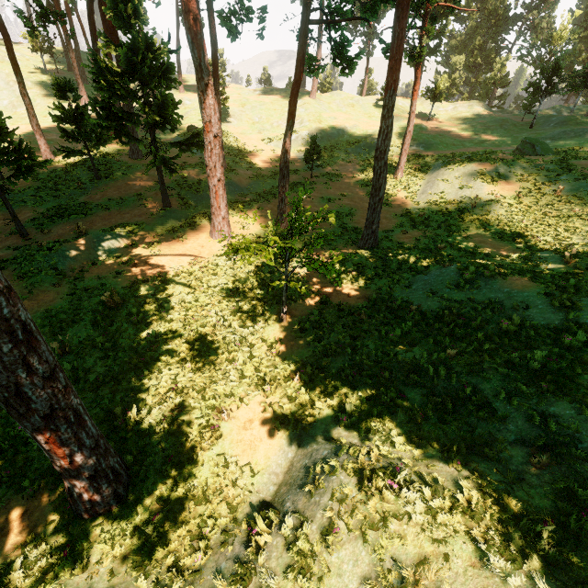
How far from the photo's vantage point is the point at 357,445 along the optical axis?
290 inches

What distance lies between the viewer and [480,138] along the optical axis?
35.0m

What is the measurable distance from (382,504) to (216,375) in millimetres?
6282

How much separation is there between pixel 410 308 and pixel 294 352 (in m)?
5.19

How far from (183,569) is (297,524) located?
2.53m

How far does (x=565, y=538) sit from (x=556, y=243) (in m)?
15.2

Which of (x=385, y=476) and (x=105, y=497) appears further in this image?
(x=105, y=497)

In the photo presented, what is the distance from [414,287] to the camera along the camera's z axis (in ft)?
43.8

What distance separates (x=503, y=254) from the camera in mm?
14938

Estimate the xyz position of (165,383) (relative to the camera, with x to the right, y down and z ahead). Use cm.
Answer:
(-424, 296, 972)

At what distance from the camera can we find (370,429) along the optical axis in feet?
25.3

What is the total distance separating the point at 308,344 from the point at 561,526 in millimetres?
7672

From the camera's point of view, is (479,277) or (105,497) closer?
(105,497)

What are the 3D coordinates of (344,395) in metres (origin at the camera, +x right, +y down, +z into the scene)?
(1.52, 3.09, 8.94)

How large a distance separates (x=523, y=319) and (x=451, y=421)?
500 cm

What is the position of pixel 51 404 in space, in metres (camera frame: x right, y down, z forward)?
(-4.28, 1.96, 5.20)

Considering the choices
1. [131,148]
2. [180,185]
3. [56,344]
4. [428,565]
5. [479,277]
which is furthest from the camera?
[131,148]

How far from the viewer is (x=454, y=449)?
21.1 feet

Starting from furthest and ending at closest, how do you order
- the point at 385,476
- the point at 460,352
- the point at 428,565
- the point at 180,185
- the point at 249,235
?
the point at 180,185
the point at 249,235
the point at 460,352
the point at 385,476
the point at 428,565

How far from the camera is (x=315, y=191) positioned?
25.1 meters

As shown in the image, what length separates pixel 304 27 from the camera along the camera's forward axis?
1380 centimetres

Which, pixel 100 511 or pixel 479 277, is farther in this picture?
pixel 479 277

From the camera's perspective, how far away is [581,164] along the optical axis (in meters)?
21.1
